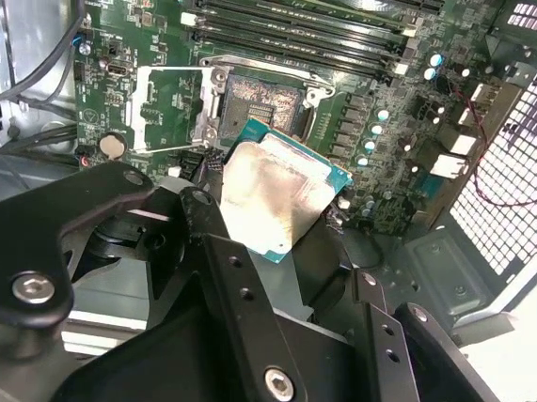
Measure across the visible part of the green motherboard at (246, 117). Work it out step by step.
Real size ≈ 29.8 cm
Edges: (78, 117), (465, 117)
Size in the image = 465 − 78 = 387 px
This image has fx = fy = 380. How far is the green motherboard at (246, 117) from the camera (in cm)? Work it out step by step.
Distance = focal length × real size / size in the image = 380 × 29.8 / 387 = 29.3 cm
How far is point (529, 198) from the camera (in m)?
0.227
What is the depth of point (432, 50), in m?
0.261
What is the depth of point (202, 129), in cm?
29.5
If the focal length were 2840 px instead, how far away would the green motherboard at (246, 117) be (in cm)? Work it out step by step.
Distance = focal length × real size / size in the image = 2840 × 29.8 / 387 = 218.7 cm
